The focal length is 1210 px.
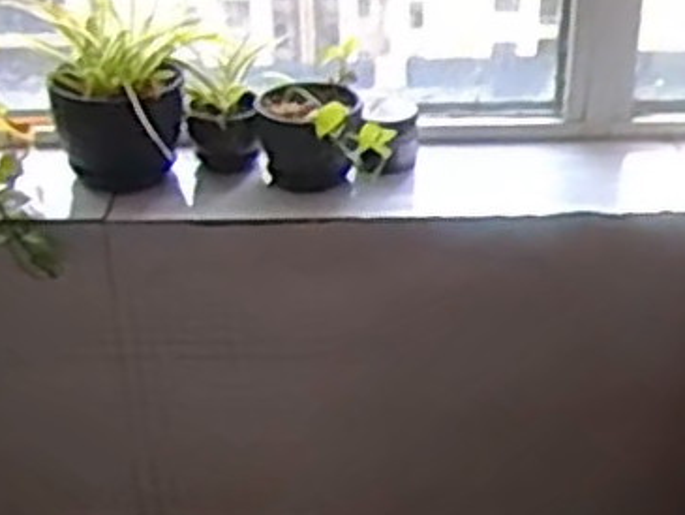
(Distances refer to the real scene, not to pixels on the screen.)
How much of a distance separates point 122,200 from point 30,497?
0.38 m

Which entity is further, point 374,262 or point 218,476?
point 218,476

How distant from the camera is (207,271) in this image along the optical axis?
3.856 feet

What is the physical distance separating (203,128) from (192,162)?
0.139 ft

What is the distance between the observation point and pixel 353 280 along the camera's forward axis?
46.94 inches

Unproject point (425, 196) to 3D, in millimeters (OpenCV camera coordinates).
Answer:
(82, -61, 1207)

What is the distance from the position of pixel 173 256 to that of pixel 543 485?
0.47 metres

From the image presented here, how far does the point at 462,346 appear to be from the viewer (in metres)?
1.24

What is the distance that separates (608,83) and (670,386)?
31.3cm

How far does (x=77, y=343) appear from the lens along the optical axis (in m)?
1.22

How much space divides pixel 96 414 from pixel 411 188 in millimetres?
415

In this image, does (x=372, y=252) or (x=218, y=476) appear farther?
(x=218, y=476)

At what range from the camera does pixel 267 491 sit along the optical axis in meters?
1.31

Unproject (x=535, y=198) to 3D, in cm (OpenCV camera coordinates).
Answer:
(19.7, -6.0, 123.9)

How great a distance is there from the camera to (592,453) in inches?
49.78

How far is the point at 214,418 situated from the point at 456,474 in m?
0.27

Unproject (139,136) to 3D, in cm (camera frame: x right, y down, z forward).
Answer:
(-19.3, -11.5, 114.6)

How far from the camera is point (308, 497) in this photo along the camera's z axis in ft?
4.32

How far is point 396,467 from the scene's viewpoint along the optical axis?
1.30 meters

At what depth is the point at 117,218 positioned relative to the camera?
1.18 metres
